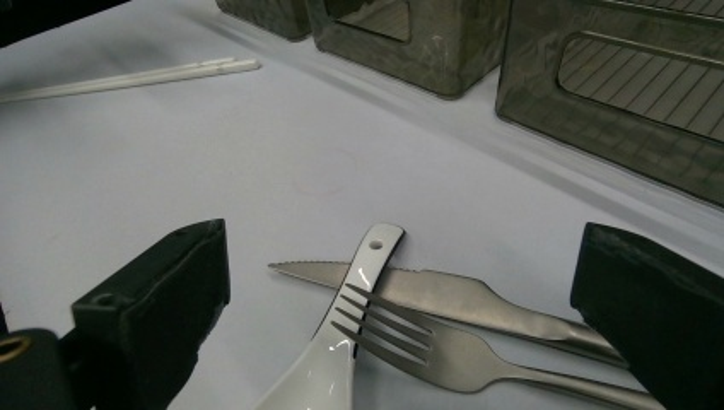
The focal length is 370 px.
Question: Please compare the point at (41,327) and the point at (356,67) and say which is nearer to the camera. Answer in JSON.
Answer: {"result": "point at (41,327)"}

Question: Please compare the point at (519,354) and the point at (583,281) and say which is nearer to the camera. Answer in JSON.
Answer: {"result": "point at (583,281)"}

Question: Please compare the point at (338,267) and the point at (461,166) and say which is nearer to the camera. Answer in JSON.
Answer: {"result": "point at (338,267)"}

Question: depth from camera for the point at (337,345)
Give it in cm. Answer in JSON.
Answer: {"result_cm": 13.8}

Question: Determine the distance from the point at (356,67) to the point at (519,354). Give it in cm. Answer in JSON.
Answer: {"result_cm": 23.4}

